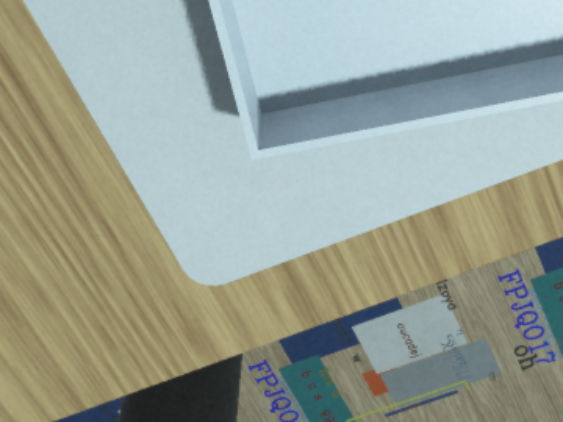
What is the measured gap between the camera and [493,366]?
1.459 m

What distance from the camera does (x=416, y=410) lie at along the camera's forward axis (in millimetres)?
1504

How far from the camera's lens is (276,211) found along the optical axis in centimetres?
46.3

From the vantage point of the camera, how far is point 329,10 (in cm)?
41.0

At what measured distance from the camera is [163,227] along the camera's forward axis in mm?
468

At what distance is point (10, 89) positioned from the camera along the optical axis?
1.425 feet

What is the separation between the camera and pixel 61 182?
45.7 centimetres

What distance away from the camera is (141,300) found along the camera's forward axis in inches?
19.31

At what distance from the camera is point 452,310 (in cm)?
140.9
